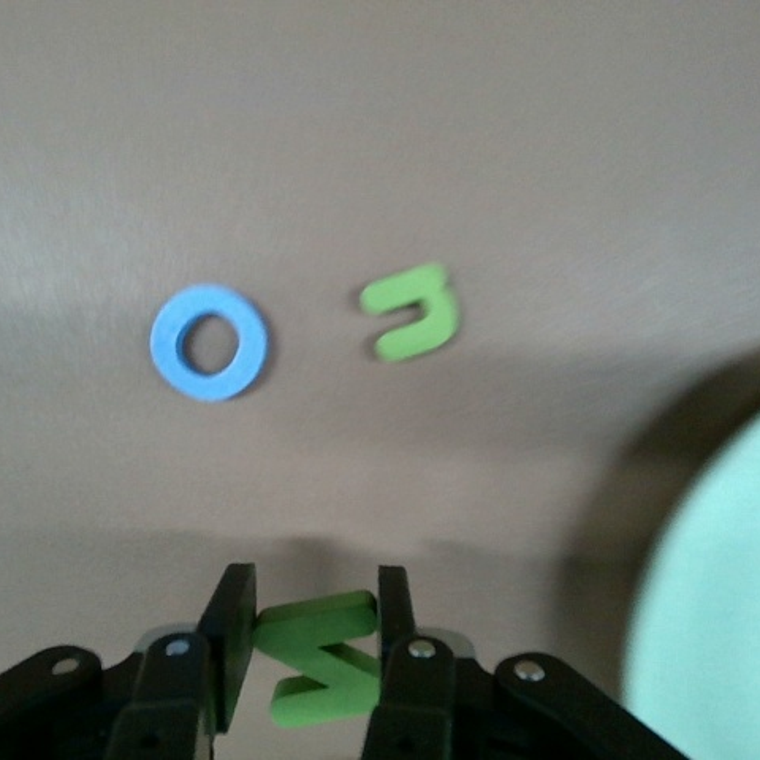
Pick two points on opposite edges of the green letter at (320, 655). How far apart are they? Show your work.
Actual size: about 3.2 cm
Opposite edges: (310, 601), (332, 719)
Size in the image = sqrt((332 - 310)^2 + (719 - 601)^2) = 120 px
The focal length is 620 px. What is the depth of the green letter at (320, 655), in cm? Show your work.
Depth = focal length * actual size / size in the image = 620 * 3.2 / 120 = 16.5 cm
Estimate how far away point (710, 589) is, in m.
0.179
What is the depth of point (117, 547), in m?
0.184
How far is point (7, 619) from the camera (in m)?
0.186
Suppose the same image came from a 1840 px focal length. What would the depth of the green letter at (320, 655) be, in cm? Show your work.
Depth = focal length * actual size / size in the image = 1840 * 3.2 / 120 = 49.1 cm
